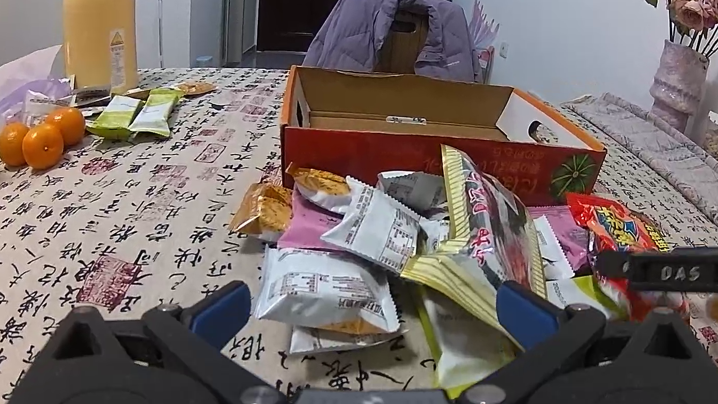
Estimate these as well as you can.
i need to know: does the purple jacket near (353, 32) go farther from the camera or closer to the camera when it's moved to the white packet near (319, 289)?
closer

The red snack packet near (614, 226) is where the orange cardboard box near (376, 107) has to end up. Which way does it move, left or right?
right

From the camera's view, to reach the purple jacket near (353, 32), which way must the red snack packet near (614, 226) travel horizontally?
left

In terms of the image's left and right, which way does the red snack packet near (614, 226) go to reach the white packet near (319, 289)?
left

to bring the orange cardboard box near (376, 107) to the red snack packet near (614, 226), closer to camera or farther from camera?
closer

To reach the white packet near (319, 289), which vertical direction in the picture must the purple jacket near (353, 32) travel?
down

